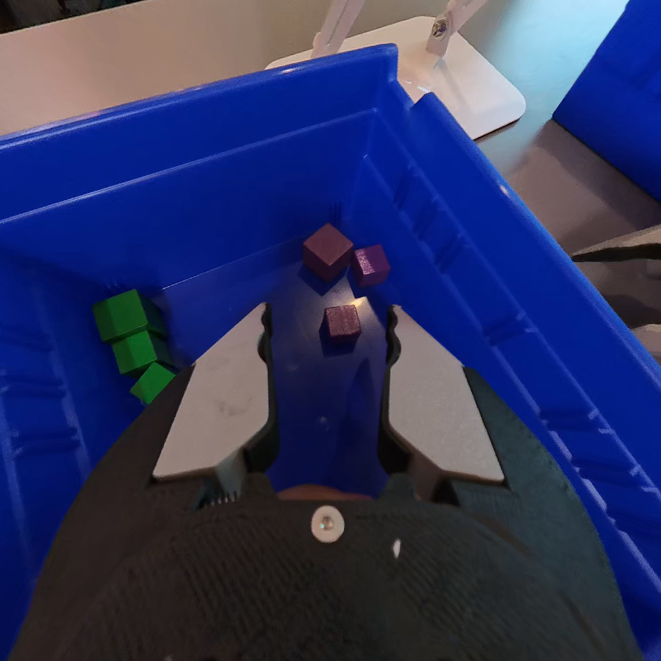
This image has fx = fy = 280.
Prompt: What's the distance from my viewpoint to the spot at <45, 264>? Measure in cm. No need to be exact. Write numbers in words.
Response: fourteen centimetres

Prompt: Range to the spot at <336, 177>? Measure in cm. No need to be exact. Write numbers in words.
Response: eighteen centimetres

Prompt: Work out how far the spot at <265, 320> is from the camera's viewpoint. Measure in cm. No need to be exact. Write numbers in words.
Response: twelve centimetres

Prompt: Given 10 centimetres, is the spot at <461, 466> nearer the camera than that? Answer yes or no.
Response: yes

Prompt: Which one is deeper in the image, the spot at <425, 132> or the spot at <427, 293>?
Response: the spot at <427, 293>

